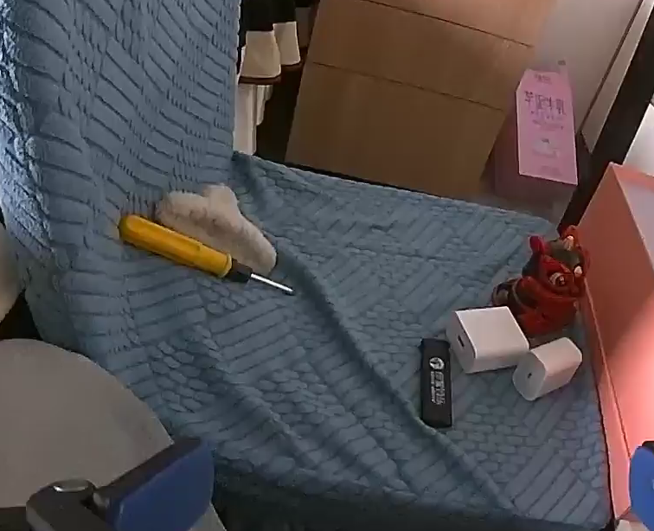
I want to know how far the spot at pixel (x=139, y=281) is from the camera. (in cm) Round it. Estimated at 46 centimeters.
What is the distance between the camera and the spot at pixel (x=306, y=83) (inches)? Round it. Maybe 48 inches.
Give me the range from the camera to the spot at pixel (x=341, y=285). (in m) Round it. Roughly 0.57 meters.
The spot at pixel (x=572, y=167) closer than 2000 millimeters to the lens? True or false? true
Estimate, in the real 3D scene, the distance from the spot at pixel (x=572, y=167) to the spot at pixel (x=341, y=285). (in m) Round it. The distance is about 1.03 meters.
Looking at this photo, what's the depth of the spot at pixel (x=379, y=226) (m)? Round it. It's roughly 0.64 meters from the lens.
